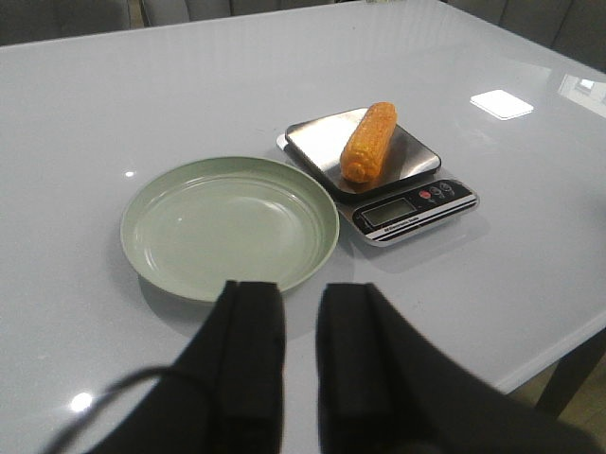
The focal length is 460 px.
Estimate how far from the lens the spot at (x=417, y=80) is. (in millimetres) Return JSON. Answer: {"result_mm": 743}
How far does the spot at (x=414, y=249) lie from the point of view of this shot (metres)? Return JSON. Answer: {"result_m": 0.458}
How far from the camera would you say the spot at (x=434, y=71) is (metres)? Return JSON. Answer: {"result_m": 0.775}
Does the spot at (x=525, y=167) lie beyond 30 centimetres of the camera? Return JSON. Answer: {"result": true}
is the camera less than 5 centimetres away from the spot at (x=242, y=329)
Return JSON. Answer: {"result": false}
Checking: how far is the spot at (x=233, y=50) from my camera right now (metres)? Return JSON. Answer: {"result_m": 0.789}
